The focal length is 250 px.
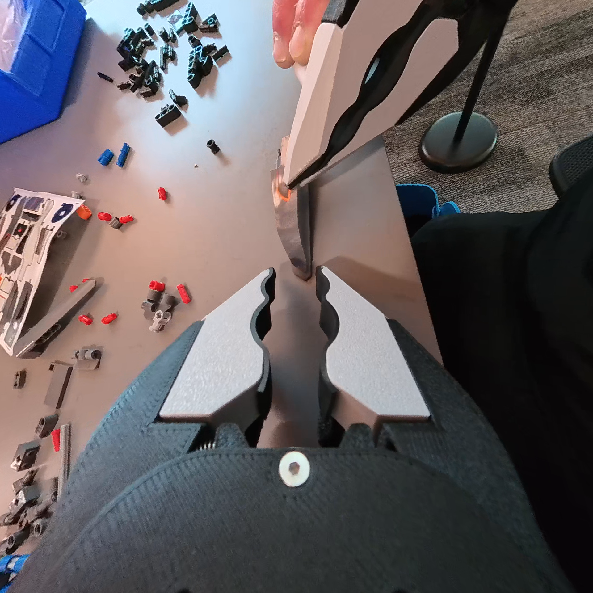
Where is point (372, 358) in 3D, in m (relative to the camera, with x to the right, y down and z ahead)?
(0.024, 0.019, 0.078)

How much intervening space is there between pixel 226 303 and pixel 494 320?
0.273 m

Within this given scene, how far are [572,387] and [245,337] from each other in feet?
0.744

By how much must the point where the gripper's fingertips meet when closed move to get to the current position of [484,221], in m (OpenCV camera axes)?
(0.230, -0.076, 0.154)

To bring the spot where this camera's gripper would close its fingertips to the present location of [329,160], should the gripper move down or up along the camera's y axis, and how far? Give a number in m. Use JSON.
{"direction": "up", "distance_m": 0.057}

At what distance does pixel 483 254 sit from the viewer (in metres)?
0.279

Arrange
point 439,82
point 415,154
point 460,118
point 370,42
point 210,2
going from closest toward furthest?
point 370,42, point 439,82, point 210,2, point 460,118, point 415,154

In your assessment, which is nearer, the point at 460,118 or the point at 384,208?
the point at 384,208

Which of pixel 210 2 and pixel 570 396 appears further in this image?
pixel 210 2

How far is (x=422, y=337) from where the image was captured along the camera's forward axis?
0.423 ft

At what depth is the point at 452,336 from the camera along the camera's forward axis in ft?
0.907

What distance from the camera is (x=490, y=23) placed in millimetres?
120

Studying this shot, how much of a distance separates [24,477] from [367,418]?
268 millimetres

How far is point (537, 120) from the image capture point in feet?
2.795

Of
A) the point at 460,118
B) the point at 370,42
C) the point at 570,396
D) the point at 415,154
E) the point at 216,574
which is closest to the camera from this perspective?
the point at 216,574

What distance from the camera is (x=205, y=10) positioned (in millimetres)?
263

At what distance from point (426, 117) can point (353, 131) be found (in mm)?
1157

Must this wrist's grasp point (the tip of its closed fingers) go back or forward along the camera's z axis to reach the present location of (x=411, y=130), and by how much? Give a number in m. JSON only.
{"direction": "forward", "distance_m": 0.833}

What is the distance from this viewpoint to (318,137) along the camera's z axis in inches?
4.80

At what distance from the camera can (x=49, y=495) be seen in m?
0.172

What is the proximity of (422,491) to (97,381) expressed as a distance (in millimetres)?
228

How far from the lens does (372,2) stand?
0.307 ft

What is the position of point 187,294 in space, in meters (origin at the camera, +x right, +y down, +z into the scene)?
(-0.079, -0.001, 0.180)

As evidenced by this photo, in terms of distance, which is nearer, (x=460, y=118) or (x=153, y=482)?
(x=153, y=482)

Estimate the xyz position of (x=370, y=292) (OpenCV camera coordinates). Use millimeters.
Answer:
(42, -2, 142)

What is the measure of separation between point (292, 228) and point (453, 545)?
14.5cm

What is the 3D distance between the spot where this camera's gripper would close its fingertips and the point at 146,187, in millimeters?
176
